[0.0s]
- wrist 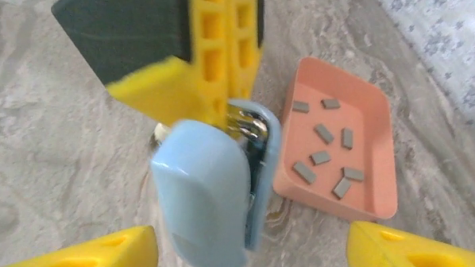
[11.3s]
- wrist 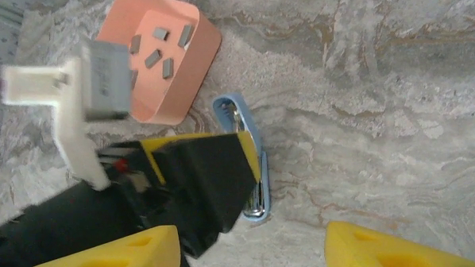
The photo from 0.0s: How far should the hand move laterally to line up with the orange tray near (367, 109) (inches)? right by 6.4 in
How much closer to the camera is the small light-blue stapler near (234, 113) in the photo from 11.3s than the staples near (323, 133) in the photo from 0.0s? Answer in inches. 4.8 in
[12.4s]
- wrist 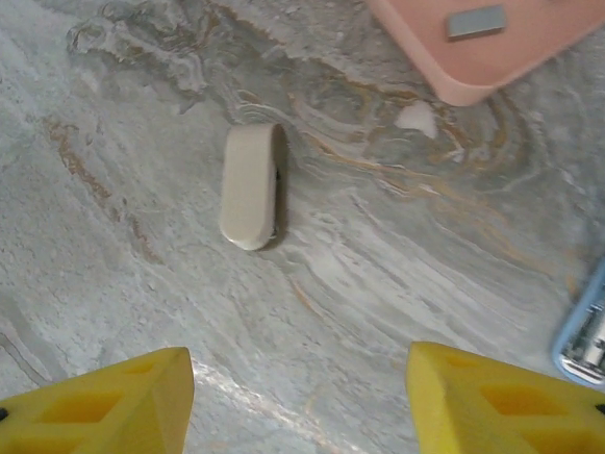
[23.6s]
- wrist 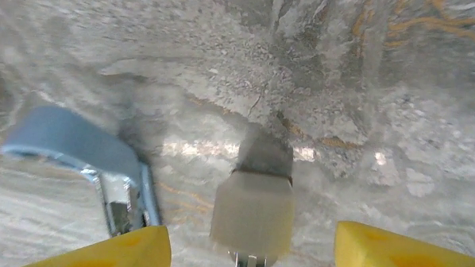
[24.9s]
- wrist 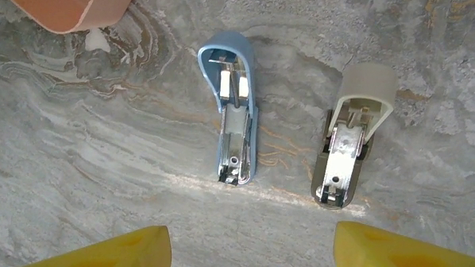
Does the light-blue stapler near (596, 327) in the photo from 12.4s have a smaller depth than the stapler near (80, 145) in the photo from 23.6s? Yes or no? no
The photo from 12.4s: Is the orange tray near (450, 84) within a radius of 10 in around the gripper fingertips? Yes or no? yes
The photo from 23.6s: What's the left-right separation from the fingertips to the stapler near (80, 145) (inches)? left by 2.1 in
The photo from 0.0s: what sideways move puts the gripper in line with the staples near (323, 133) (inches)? right by 3.6 in
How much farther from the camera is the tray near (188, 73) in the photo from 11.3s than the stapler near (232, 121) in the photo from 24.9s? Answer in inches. 4.7 in
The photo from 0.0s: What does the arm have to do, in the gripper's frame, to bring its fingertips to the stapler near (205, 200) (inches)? left by 0.5 in; up by 0.7 in; back by 0.2 in
